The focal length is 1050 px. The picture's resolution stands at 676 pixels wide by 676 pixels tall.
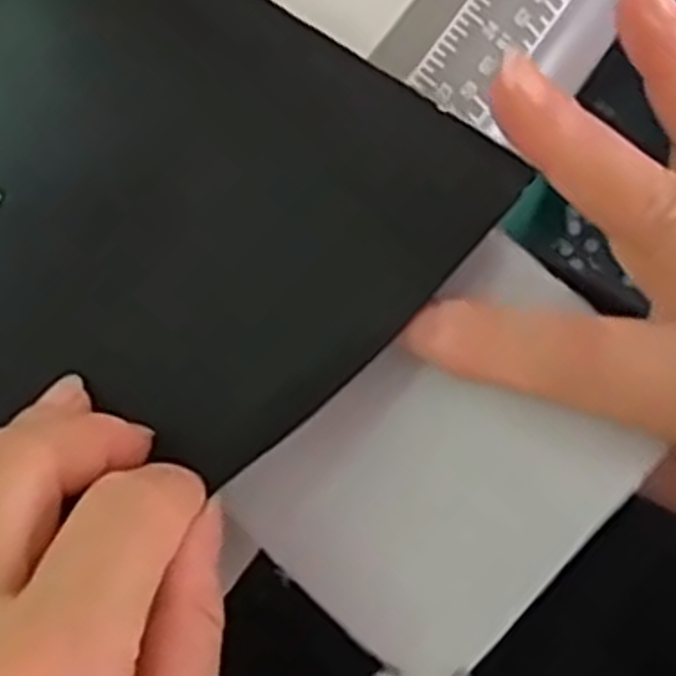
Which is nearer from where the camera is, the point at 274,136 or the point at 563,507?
the point at 563,507

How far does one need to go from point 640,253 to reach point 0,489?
0.470 ft

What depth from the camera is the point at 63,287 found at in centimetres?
27.4

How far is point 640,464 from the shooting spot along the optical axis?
24.1 centimetres

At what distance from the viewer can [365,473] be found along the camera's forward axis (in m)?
0.25

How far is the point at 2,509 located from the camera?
20.4cm

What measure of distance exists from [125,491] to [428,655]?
7.8 cm

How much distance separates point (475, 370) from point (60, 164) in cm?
12.7

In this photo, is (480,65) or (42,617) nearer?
(42,617)

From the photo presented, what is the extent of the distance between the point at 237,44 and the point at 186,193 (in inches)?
1.88

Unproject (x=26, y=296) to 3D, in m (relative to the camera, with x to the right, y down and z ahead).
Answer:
(-0.080, -0.011, 0.273)

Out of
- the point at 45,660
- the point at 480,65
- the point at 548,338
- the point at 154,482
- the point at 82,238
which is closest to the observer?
the point at 45,660

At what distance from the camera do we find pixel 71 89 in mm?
294

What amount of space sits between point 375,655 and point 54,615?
0.08 metres

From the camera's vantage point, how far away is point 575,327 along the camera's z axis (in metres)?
0.24

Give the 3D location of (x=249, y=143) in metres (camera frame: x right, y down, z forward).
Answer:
(-0.024, -0.053, 0.285)

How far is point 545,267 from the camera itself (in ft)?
0.88

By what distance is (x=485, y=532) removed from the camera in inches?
9.42

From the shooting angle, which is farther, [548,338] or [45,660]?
[548,338]

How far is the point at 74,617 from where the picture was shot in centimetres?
18.6

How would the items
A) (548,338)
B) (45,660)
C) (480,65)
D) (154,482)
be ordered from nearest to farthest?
(45,660) → (154,482) → (548,338) → (480,65)

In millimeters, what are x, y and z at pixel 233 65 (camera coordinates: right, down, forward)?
(-29, -76, 294)

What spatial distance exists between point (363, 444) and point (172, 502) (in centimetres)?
5.4
